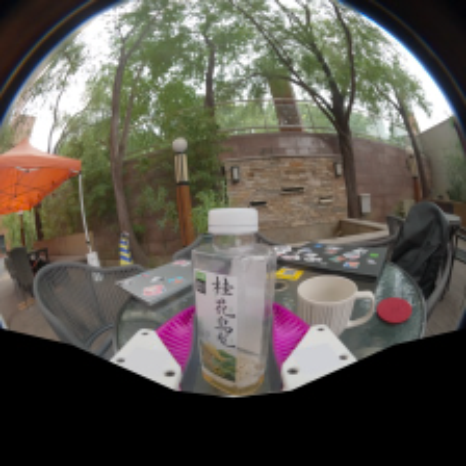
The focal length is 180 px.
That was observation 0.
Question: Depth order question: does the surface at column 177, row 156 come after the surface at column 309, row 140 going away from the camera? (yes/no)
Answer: no

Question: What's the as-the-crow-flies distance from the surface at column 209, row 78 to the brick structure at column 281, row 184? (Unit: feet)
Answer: 8.4 ft

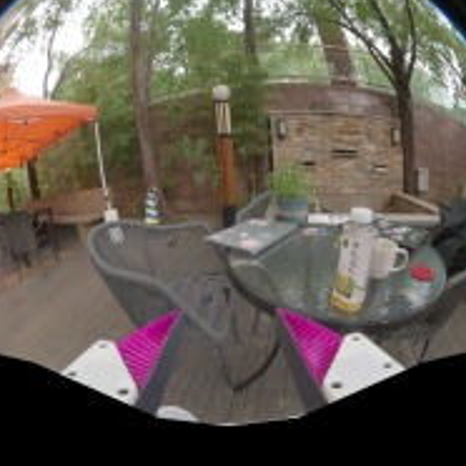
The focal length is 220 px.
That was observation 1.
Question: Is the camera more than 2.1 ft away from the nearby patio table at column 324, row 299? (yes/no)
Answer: no

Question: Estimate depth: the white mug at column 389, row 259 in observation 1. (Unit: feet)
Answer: 1.4 ft

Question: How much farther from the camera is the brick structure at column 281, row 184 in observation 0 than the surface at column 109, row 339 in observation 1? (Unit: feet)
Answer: 6.8 ft

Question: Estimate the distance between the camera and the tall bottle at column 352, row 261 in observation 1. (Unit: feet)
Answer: 1.2 ft

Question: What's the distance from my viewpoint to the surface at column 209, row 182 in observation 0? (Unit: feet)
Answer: 9.2 ft

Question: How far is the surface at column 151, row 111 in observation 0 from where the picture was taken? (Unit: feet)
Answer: 8.1 ft

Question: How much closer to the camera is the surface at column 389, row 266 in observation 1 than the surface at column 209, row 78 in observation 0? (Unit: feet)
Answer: 6.7 ft

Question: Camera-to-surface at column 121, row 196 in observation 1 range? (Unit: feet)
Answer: 11.0 ft

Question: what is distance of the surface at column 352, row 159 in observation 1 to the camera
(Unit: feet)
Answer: 10.0 ft

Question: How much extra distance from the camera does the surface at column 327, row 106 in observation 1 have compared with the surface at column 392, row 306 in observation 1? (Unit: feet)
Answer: 8.0 ft

